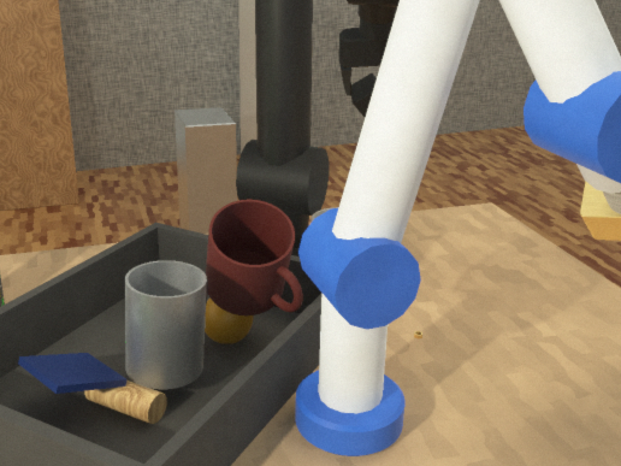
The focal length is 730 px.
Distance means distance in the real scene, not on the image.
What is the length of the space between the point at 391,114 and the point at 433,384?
338mm

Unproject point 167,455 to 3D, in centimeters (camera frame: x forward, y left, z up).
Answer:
(57.8, 11.2, -17.5)

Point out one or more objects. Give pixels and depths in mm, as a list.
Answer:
- tile [71,372]: 709 mm

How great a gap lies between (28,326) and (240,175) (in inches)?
13.26

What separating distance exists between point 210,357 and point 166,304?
0.530 ft

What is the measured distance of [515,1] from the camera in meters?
0.56

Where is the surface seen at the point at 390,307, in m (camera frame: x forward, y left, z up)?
(0.644, -0.070, -0.065)

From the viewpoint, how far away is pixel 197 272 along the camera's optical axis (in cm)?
74.8

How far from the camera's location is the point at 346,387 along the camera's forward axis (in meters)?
0.69

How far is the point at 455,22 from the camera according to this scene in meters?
0.57

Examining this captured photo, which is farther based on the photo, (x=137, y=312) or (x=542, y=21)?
(x=137, y=312)

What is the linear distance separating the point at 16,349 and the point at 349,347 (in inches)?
14.98

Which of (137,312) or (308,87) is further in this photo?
(308,87)

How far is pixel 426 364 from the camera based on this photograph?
2.748 ft

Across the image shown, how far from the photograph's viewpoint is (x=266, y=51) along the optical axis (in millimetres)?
918

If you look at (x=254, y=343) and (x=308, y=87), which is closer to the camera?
(x=254, y=343)

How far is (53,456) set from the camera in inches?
23.57

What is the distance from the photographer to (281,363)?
0.73 meters
